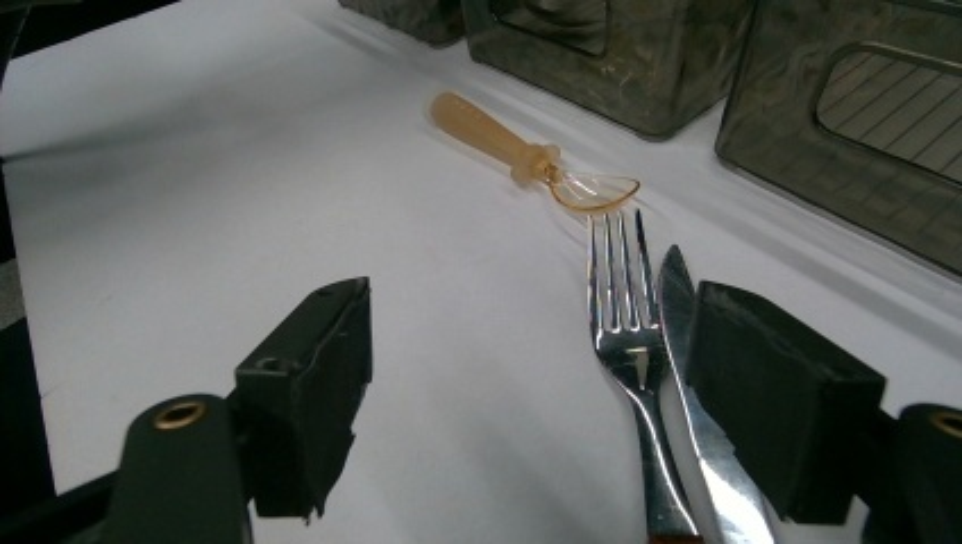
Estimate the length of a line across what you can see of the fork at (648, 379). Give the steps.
Actual size ≈ 1.7 cm
Opposite edges: (617, 385), (670, 375)
Size in pixels = √((670 - 617)² + (385 - 375)²) = 54 px
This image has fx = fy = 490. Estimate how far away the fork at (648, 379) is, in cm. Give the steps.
Depth = focal length · actual size / size in pixels = 490 · 1.7 / 54 = 15.4 cm
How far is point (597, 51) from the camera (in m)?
0.224
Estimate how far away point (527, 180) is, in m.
0.220
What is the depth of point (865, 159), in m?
0.162
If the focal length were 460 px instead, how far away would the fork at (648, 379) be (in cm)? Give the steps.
Depth = focal length · actual size / size in pixels = 460 · 1.7 / 54 = 14.5 cm
